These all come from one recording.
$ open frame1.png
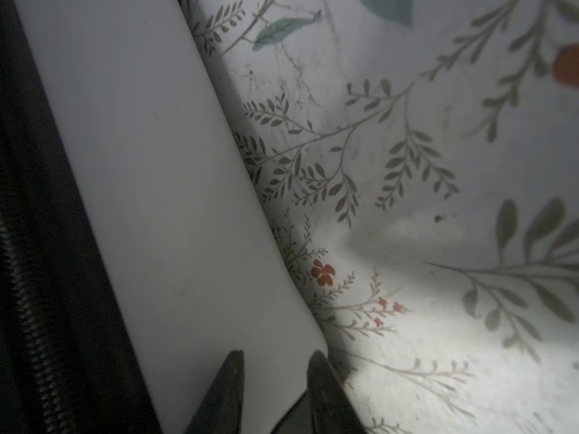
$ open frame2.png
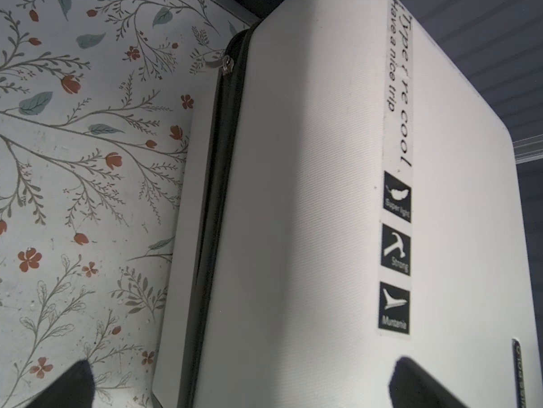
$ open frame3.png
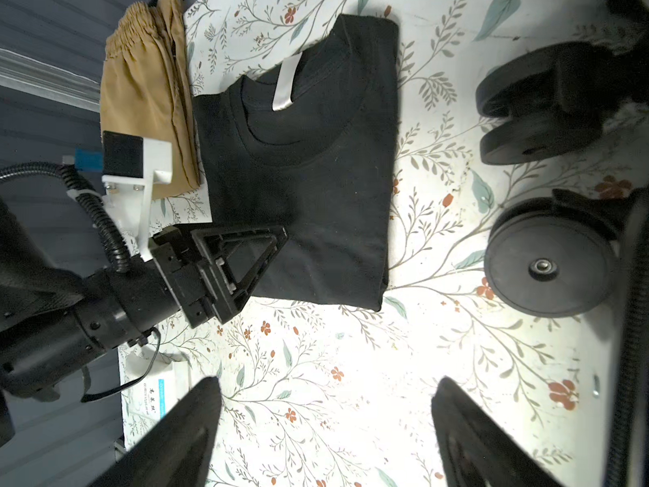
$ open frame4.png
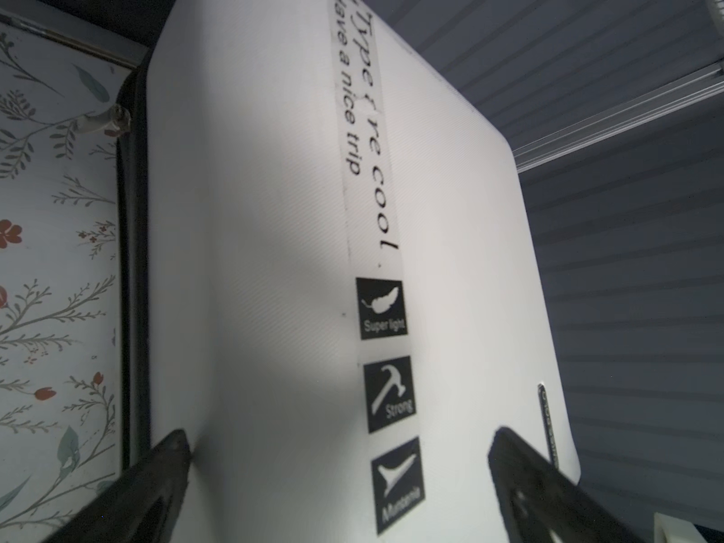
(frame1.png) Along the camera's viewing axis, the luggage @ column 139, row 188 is 10.2 centimetres out.
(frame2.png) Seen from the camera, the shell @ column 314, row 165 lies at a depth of 15.2 centimetres.
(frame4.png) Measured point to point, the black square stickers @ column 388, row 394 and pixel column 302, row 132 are 9.2 centimetres apart.
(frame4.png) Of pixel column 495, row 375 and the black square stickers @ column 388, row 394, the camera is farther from pixel column 495, row 375.
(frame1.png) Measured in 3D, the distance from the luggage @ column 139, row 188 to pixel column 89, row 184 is 1.6 centimetres.
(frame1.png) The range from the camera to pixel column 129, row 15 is 12.5 centimetres.
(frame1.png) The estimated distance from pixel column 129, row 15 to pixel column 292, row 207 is 12.0 centimetres.
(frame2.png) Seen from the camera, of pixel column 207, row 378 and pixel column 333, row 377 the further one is pixel column 207, row 378.
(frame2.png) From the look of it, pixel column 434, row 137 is 21.5 centimetres from the camera.
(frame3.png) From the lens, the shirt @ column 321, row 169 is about 26.0 centimetres away.
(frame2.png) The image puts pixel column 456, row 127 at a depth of 24.1 centimetres.
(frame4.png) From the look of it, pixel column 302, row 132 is 10.4 centimetres from the camera.
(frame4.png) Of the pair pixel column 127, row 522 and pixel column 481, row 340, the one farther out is pixel column 481, row 340.
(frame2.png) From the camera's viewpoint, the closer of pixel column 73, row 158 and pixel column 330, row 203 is pixel column 330, row 203.
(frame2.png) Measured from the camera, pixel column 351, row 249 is 14.9 centimetres away.
